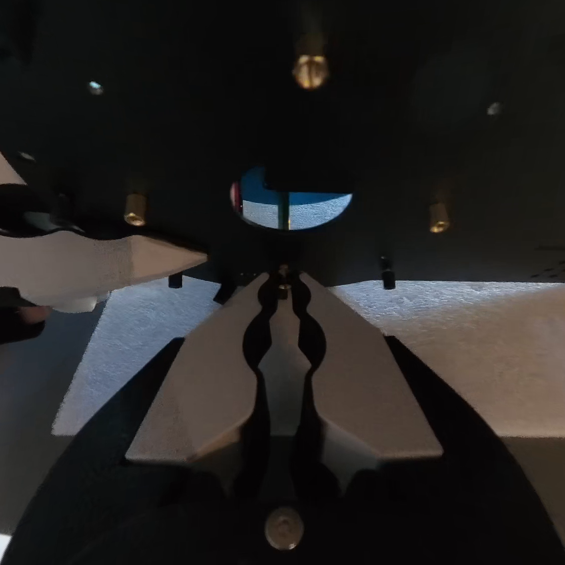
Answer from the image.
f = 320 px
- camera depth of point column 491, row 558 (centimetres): 4.4
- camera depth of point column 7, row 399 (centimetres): 14.6
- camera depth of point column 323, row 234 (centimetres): 12.8
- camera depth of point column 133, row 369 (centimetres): 15.0
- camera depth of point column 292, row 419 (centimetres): 13.3
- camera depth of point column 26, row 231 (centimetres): 14.4
